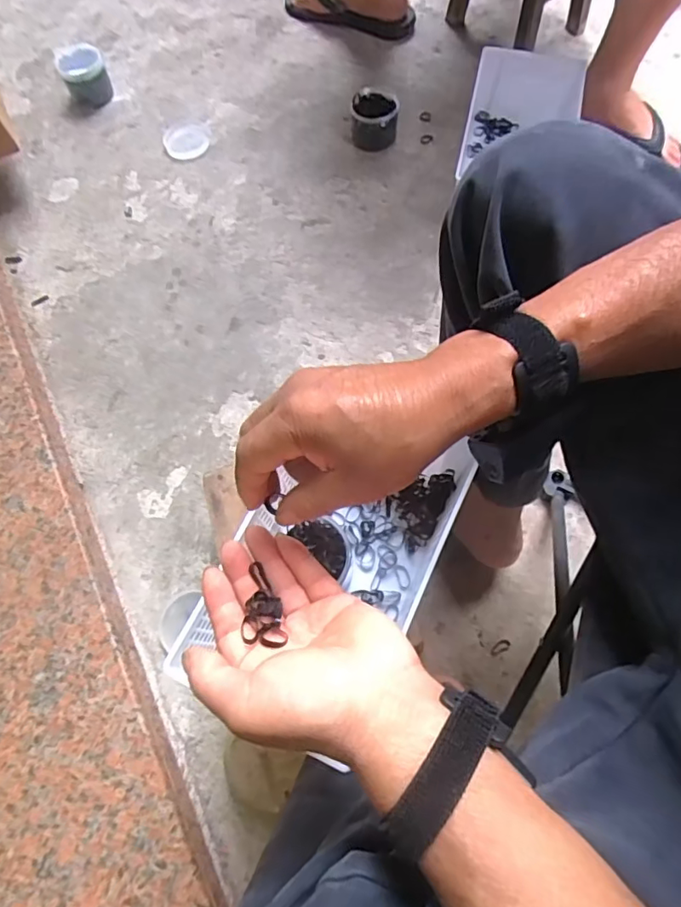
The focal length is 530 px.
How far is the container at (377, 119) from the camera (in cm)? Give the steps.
Edges: (374, 89), (374, 152)
Real size ≈ 11.3 cm
Size in the image = 152 - 89 = 63 px
Depth = focal length · real size / size in the image = 530 · 11.3 / 63 = 95.1 cm
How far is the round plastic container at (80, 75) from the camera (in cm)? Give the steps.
Edges: (74, 44), (95, 108)
Real size ≈ 13.0 cm
Size in the image = √((95 - 74)² + (108 - 44)²) = 67 px
Depth = focal length · real size / size in the image = 530 · 13.0 / 67 = 102.8 cm
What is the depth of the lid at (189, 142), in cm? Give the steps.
Edges: (162, 142), (210, 142)
Real size ≈ 8.9 cm
Size in the image = 210 - 162 = 48 px
Depth = focal length · real size / size in the image = 530 · 8.9 / 48 = 98.3 cm
